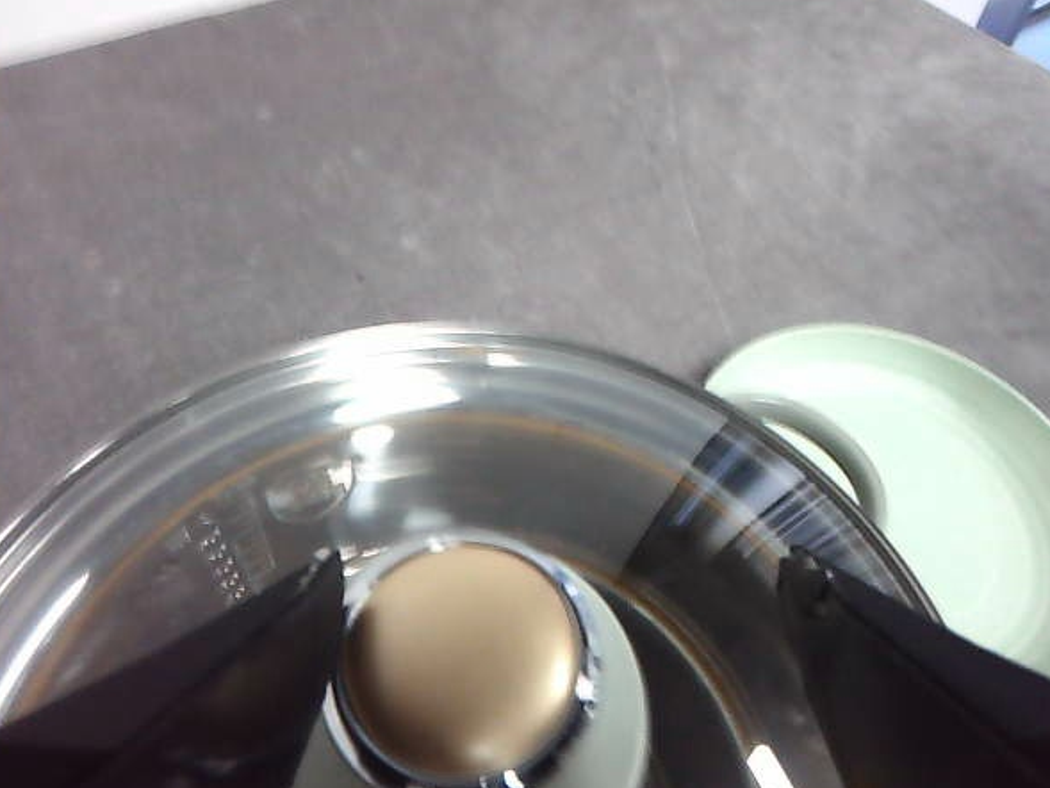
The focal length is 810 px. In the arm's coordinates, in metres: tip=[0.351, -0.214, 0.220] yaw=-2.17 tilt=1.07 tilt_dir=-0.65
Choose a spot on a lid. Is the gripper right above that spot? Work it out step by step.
Lid: pixel (605, 517)
Spot straight below the gripper: (560, 596)
Offset right in the image ≈ 0.021 m
Offset up in the image ≈ 0.071 m
Image right, in the arm's axes = (cos(yaw), sin(yaw)) = (cos(-2.17), sin(-2.17)) = (-0.564, -0.826)
Image up, in the arm's axes = (-sin(yaw), cos(yaw)) = (0.826, -0.564)
Move = offset right × image right + offset up × image up = 0.021 × (-0.564, -0.826) + 0.071 × (0.826, -0.564) = (0.047, -0.057) m
Goal = tip + move = (0.351, -0.214) + (0.047, -0.057) = (0.398, -0.271) m
Distance to move = √(0.047² + (-0.057)²) = 0.074 m
Lined up (within 0.02 m)? 0.074 ≥ 0.02, so no
